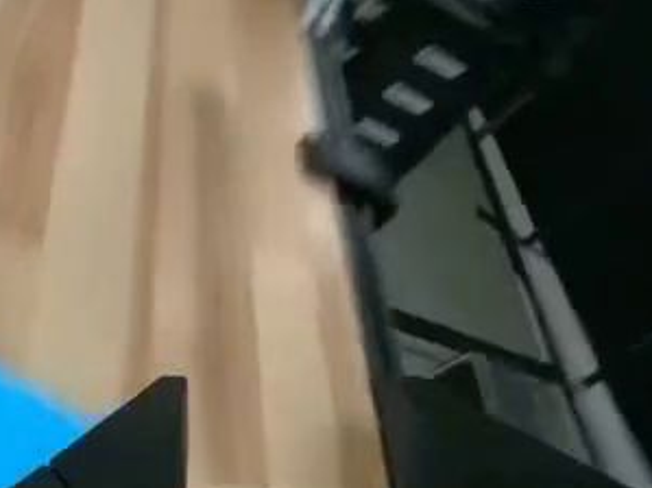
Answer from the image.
Looking at this photo, what's the depth of the surface at <541, 116>? -> 2.751 metres.
Looking at this photo, what's the depth of the surface at <524, 332>? -> 2.197 metres.
Looking at this photo, what's the depth of the surface at <68, 221>? -> 0.252 metres.
Looking at this photo, what's the depth of the surface at <411, 7>? -> 0.609 metres.
Looking at this photo, what's the depth of the surface at <589, 238>? -> 2.443 metres.
Looking at this photo, what's the depth of the surface at <349, 16>? -> 0.607 metres.
